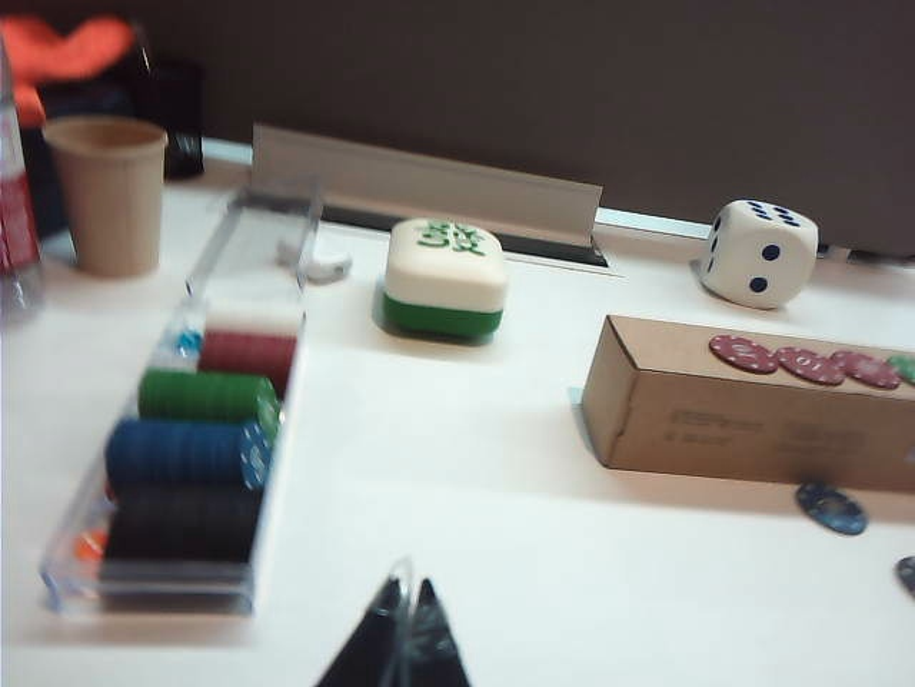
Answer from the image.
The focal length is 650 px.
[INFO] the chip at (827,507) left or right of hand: Right.
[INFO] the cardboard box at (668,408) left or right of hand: Right.
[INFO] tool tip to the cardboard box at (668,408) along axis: 23.2 cm.
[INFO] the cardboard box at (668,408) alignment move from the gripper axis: Right by 11.6 cm, down by 12.4 cm.
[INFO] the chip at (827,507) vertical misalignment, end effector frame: Down by 18.3 cm.
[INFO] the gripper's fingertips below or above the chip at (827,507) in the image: Below.
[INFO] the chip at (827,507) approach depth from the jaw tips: 21.9 cm.
